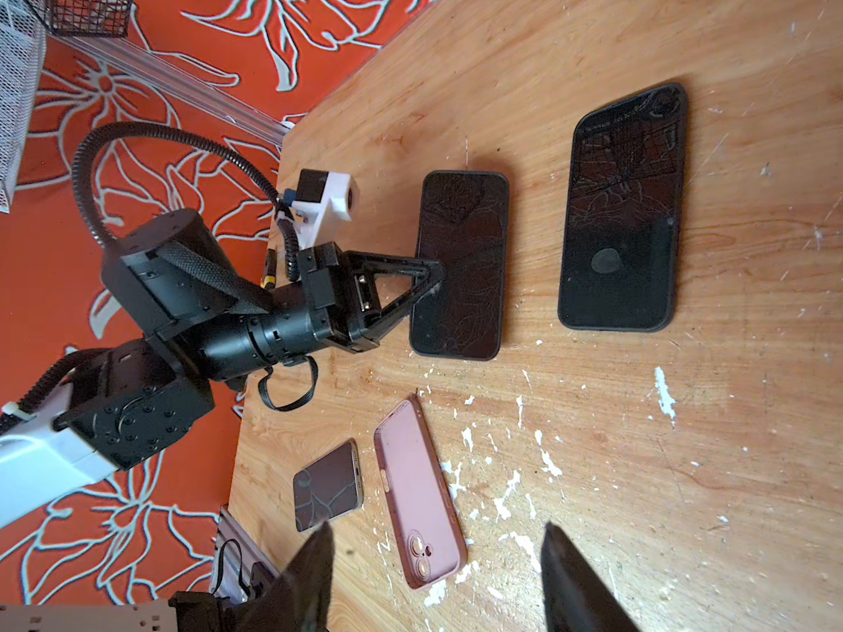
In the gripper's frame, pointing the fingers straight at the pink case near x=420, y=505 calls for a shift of 1.2 cm left and 21.6 cm down.
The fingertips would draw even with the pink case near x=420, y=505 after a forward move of 19.1 cm.
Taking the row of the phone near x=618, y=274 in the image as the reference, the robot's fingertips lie below it.
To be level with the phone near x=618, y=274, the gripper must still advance 17.7 cm.
